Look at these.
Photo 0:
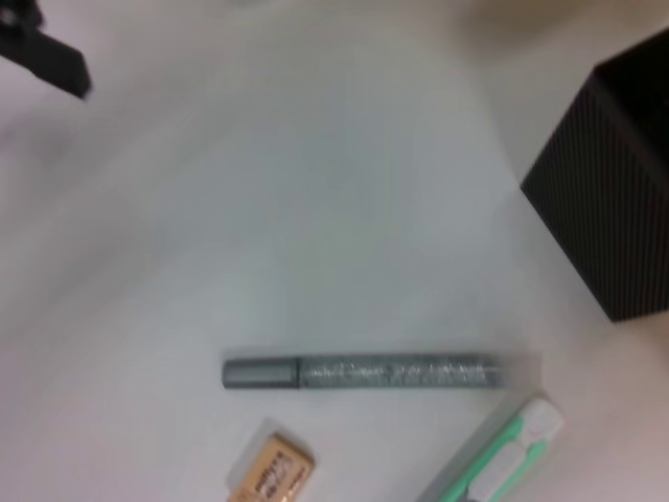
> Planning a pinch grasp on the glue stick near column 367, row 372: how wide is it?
1.4 centimeters.
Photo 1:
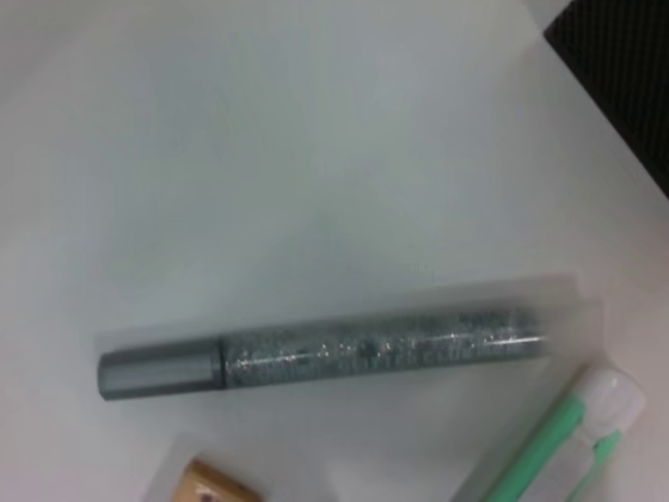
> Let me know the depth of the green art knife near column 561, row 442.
18.2 centimeters.
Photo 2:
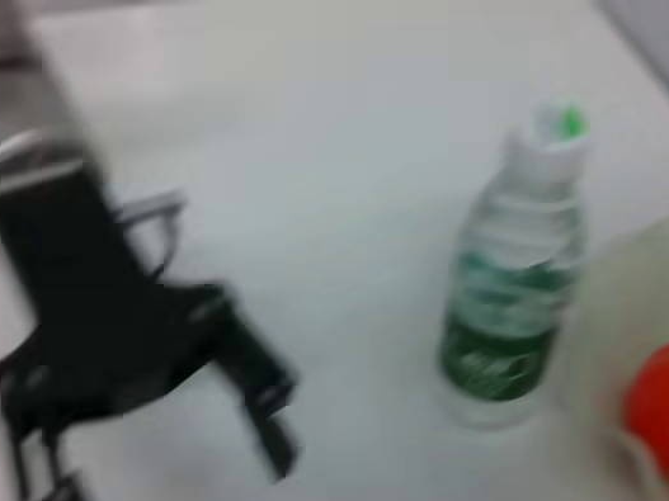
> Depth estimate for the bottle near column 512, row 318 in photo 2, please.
35.3 centimeters.
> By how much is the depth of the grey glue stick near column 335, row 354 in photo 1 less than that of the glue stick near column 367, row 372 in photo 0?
7.4 centimeters.
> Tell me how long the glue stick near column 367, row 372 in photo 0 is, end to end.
11.8 centimeters.
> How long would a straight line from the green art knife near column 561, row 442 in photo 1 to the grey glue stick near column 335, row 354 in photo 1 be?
6.0 centimeters.
